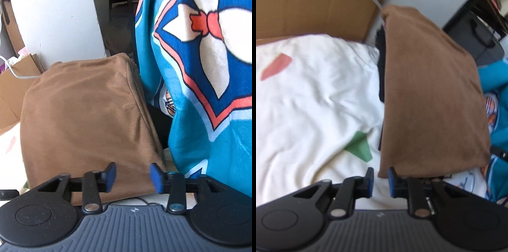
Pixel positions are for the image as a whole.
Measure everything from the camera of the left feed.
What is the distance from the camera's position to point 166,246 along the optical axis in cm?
3.4

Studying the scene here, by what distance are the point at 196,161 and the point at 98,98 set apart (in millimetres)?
195

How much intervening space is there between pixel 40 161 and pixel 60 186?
196 millimetres

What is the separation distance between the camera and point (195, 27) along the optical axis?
9.2 centimetres

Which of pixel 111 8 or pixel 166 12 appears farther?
pixel 111 8

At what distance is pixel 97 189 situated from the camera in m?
0.072

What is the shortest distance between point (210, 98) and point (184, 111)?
32mm

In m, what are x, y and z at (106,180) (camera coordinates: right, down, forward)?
(-0.013, 0.034, 0.087)

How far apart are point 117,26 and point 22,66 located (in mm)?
474

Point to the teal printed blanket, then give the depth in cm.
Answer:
(234, 116), 9.7 cm

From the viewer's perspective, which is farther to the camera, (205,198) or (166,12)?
(166,12)

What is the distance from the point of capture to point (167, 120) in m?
0.291

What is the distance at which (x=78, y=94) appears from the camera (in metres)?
0.263

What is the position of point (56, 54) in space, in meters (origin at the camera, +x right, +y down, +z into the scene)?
(-0.216, -0.219, 0.367)

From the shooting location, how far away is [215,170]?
155 mm

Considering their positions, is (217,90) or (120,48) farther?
(120,48)

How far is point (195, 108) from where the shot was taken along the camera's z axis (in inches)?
5.51

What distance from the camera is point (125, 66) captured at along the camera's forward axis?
0.935 ft
